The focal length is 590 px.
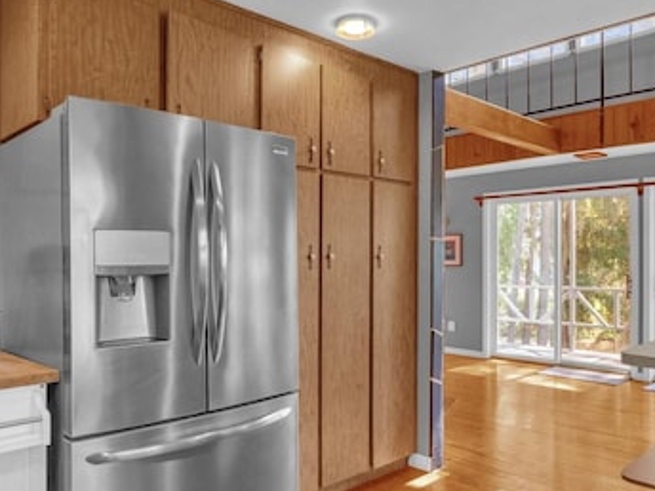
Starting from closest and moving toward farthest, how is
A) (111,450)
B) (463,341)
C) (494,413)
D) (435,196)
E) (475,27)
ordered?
1. (111,450)
2. (475,27)
3. (435,196)
4. (494,413)
5. (463,341)

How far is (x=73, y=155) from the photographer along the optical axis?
1.83 metres

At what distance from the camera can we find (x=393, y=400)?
131 inches

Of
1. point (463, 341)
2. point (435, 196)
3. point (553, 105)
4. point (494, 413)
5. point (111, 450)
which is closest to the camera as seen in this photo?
point (111, 450)

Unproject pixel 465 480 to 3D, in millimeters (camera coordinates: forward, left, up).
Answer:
(3280, -789, -1347)

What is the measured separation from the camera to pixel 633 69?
19.6ft

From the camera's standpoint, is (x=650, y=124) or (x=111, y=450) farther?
(x=650, y=124)

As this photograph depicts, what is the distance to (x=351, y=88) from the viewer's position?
3.19 metres

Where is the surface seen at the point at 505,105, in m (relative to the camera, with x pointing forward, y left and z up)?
(6.93, -2.09, 1.63)

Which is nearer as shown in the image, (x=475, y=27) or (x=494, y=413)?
(x=475, y=27)

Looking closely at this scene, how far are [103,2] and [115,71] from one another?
249 mm

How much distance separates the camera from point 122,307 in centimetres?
201

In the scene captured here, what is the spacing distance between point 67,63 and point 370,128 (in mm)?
1630

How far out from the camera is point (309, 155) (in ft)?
9.62

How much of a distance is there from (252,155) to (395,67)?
1488 millimetres

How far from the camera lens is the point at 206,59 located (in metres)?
2.54

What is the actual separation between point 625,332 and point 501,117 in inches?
123

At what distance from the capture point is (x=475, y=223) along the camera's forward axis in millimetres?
7643

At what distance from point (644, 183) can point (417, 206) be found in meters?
3.72

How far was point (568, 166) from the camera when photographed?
6675 mm

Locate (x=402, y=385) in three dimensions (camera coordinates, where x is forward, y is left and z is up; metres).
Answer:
(3.39, -0.44, -0.82)

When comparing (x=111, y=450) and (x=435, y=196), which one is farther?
(x=435, y=196)

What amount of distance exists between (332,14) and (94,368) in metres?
1.86
